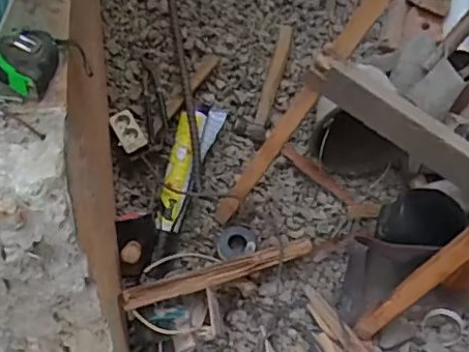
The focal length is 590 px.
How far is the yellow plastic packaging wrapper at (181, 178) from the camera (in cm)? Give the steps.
Edge pixels: (195, 111), (165, 232)
Real size ~ 28.3 cm
Size in the image = sqrt((195 - 165)**2 + (232 - 111)**2) = 125 px
Distance from the camera = focal length * real size / size in the image = 590 * 28.3 / 125 = 133.6 cm
